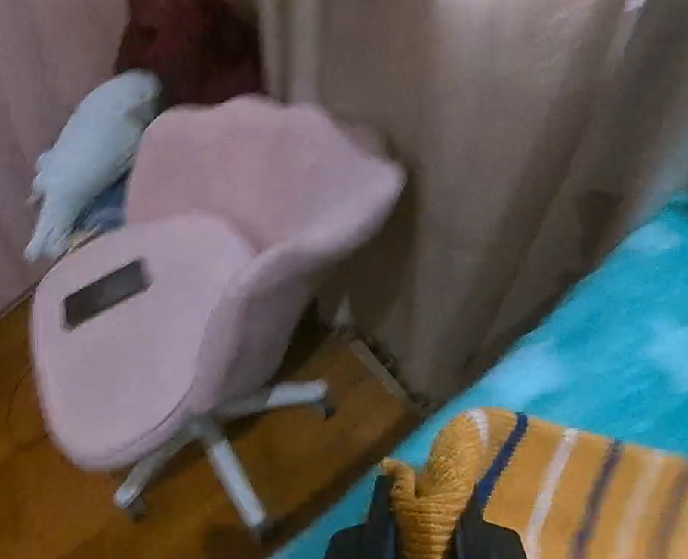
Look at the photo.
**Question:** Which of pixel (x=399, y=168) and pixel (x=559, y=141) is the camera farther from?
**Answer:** Probably pixel (x=399, y=168).

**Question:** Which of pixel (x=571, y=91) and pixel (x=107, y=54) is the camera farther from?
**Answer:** Probably pixel (x=107, y=54).

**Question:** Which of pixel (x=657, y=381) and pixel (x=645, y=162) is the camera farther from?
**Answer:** Probably pixel (x=645, y=162).

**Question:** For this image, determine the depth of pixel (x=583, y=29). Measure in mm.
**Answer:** Somewhere near 334 mm.

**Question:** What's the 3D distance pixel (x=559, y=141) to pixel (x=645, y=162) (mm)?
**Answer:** approx 93 mm

